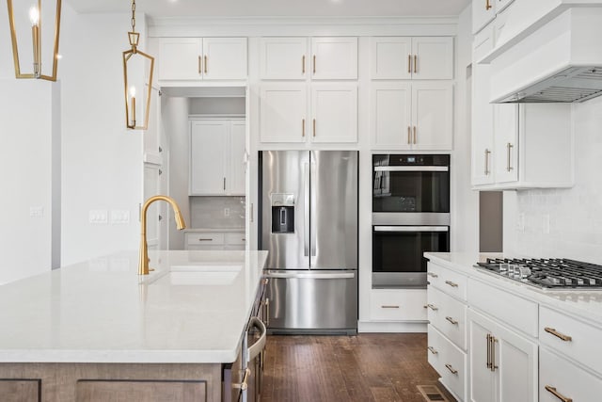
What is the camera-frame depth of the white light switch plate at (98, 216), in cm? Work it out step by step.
Edges: (88, 217), (108, 217)
True size parallel to the image plane ≈ 18.2 cm
Size in pixels = 108 − 88 = 20 px
Focal length ≈ 500 px
Depth = focal length × true size ÷ size in pixels = 500 × 18.2 ÷ 20 = 455.0 cm
